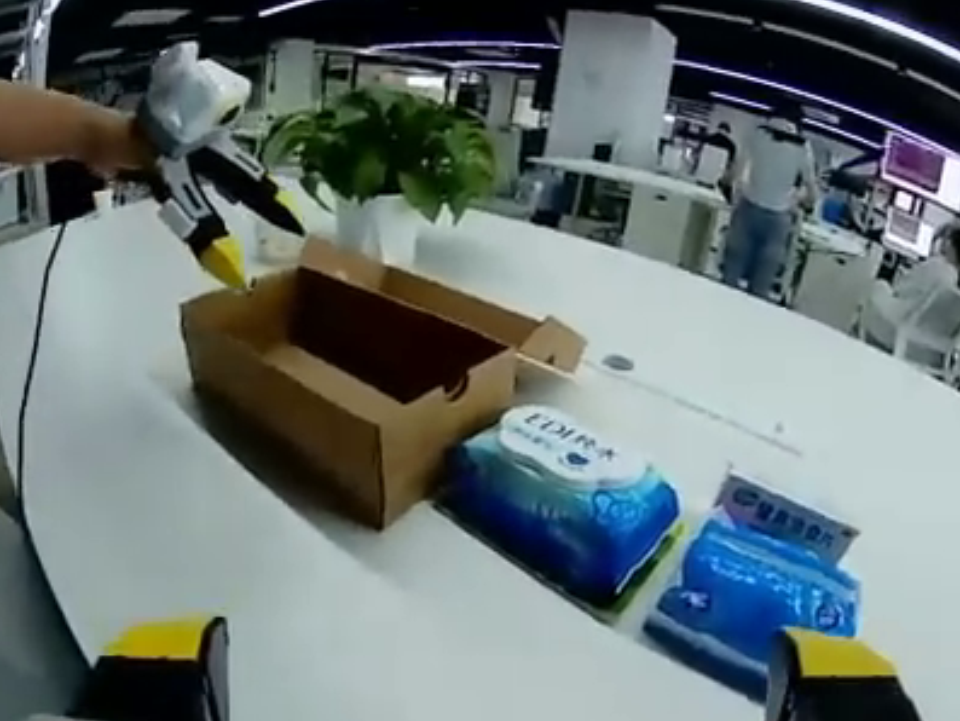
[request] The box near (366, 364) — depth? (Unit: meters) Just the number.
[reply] 0.508
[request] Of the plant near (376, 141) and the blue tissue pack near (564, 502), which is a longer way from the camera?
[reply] plant
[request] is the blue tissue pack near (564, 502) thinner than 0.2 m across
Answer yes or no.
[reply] yes
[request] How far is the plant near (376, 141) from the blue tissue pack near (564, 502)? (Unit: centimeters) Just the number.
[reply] 62.8
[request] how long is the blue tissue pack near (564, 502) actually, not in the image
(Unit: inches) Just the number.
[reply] 5.9
